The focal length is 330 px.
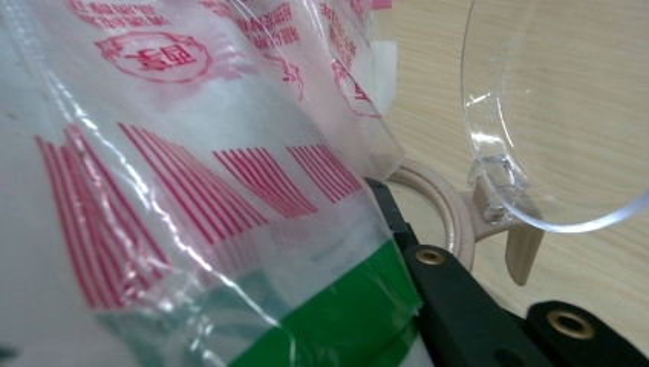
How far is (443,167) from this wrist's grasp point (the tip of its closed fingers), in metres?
0.164

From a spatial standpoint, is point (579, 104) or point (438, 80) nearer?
point (579, 104)

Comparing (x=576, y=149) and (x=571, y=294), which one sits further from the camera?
(x=576, y=149)

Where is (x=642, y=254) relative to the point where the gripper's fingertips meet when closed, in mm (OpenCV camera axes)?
(166, 33, 70)

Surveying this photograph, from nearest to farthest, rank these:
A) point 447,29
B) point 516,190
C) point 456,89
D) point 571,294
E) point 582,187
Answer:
point 516,190, point 571,294, point 582,187, point 456,89, point 447,29

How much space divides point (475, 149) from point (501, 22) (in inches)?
1.62

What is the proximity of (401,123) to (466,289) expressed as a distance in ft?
0.811

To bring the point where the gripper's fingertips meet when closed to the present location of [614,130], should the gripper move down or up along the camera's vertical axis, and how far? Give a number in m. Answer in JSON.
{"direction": "up", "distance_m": 0.044}

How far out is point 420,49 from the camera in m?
0.365

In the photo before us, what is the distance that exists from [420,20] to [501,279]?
0.334 meters

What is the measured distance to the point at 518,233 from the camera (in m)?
0.140

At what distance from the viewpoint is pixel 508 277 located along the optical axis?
19.1cm

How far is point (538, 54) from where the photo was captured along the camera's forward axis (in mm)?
312

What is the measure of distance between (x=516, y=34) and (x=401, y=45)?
0.967 feet

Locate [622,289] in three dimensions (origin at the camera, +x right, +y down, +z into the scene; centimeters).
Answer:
(15.6, 5.6, 17.3)

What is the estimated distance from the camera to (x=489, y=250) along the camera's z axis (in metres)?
0.204

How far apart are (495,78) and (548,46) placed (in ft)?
0.892

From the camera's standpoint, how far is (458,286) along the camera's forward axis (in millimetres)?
64

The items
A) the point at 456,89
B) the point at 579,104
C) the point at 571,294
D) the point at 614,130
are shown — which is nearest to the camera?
the point at 571,294

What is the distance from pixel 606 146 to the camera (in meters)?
0.231

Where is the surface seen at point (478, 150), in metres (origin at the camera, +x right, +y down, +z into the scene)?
(0.054, -0.011, 0.116)

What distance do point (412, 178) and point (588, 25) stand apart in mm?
332

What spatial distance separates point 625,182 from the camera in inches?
8.29

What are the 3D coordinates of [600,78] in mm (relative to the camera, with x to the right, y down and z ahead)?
(229, -86, 273)

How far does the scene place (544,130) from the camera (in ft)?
0.828

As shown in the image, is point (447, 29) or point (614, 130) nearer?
point (614, 130)
